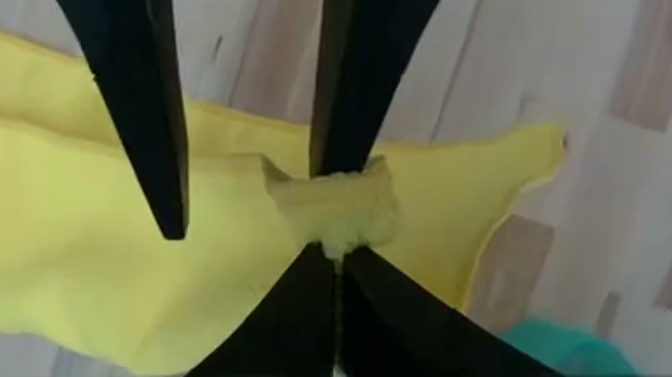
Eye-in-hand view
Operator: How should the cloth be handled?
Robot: Pinch it firmly by an edge or fold and lift slowly so that it doesn't slip or bunch up.
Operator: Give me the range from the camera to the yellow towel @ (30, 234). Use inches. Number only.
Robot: 12
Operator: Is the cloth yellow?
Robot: Yes, the cloth is yellow.
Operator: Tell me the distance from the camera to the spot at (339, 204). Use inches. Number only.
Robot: 4
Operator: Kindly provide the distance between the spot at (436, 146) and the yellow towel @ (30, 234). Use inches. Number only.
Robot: 10
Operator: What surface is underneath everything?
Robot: A pale wood-plank surface
